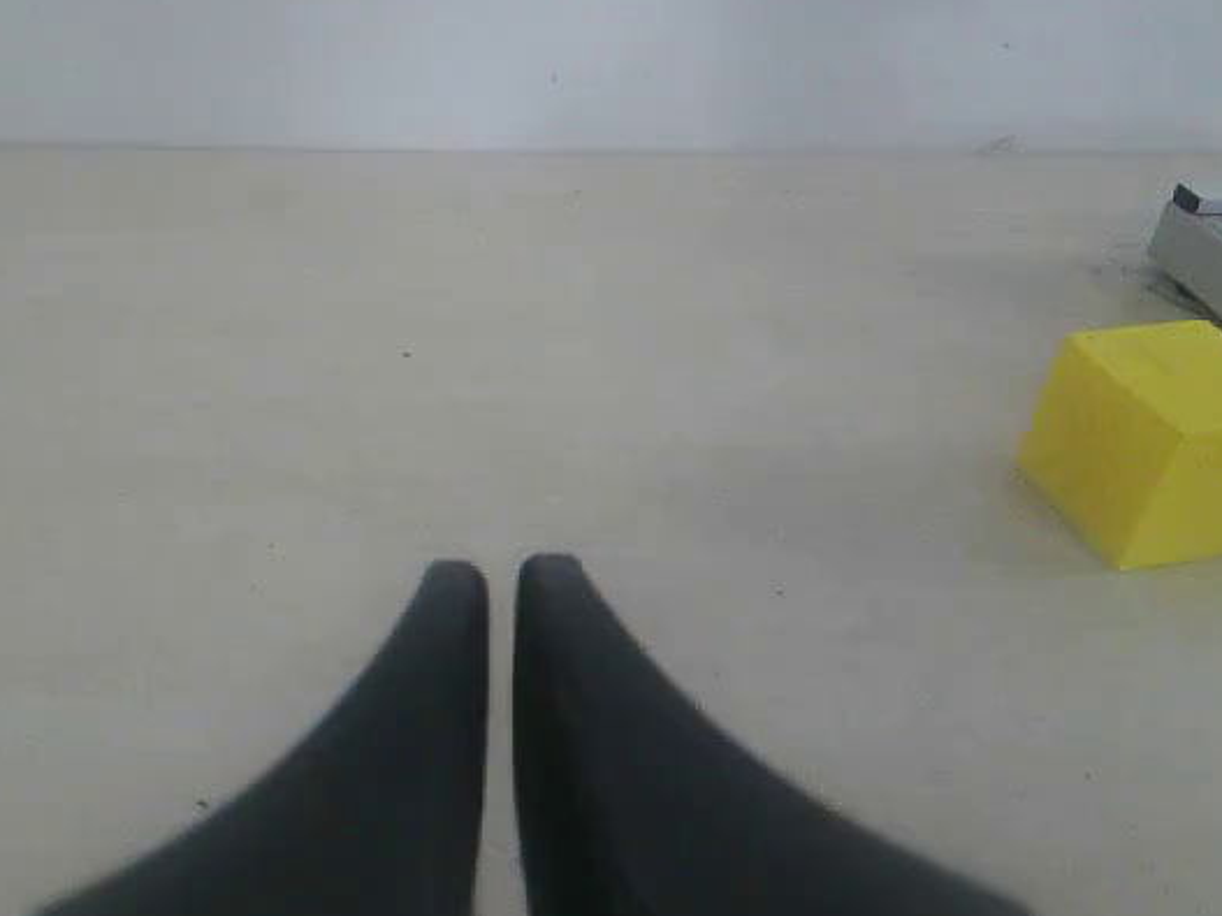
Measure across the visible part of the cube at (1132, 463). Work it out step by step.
Real span ≈ 8.5 cm
Endpoints: (1132, 325), (1132, 566)
Span in the image = 566 - 325 = 241 px
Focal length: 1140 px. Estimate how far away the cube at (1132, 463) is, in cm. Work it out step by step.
Distance from the camera = focal length × real span / span in the image = 1140 × 8.5 / 241 = 40.2 cm
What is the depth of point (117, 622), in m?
0.352
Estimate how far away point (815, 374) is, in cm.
48.9
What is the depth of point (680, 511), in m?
0.407
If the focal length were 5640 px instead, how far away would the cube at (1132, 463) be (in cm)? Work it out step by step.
Distance from the camera = focal length × real span / span in the image = 5640 × 8.5 / 241 = 198.9 cm
